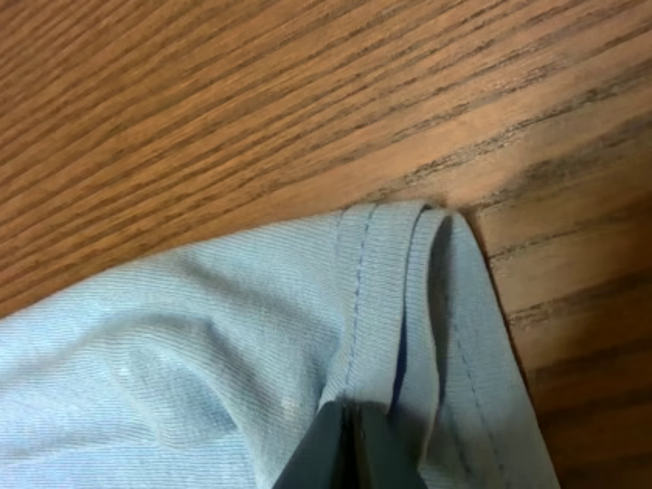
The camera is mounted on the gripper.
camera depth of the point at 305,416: 106 millimeters
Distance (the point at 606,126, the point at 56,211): 132 millimeters
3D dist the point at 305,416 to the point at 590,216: 68 millimeters
